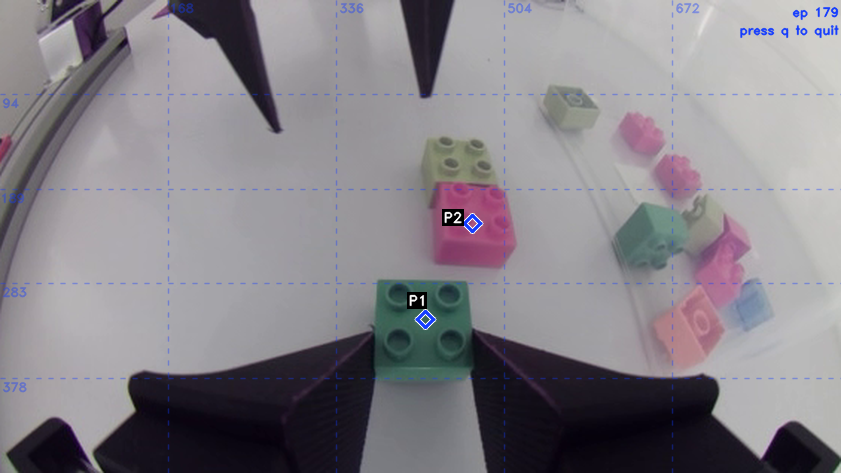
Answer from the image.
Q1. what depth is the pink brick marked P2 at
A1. 0.135 meters.

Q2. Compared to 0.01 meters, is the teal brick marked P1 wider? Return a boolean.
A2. True

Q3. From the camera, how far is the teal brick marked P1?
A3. 0.106 meters.

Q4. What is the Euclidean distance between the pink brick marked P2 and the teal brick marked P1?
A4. 0.047 meters.

